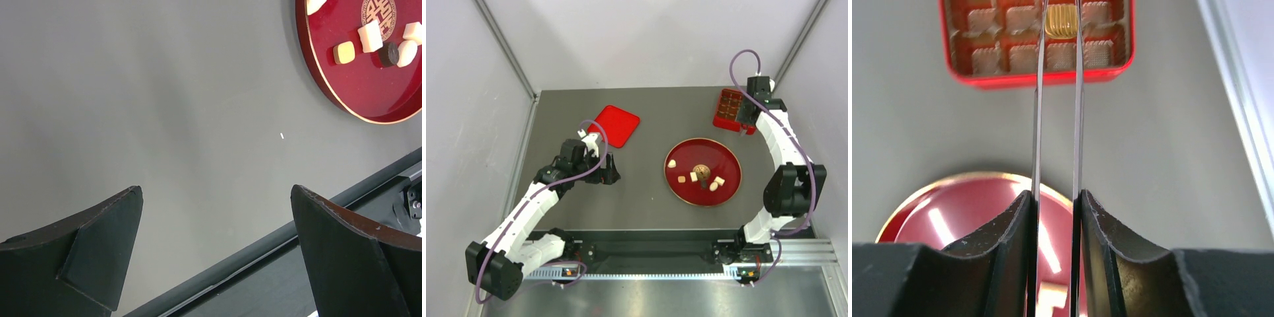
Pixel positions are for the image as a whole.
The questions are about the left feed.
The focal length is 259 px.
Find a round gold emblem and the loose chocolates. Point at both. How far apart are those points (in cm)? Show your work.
Round gold emblem: pixel (377, 10), depth ≈ 35.6 cm
Loose chocolates: pixel (369, 36), depth ≈ 33.8 cm
Gap in the image plane ≈ 5.1 cm
Depth gap = 35.6 - 33.8 = 1.8 cm
Total distance = √(gap in the image plane² + depth gap²) = √(5.1² + 1.8²) = 5.4 cm
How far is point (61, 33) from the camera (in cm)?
22.6
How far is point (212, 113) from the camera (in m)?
0.290
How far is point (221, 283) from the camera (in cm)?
33.6
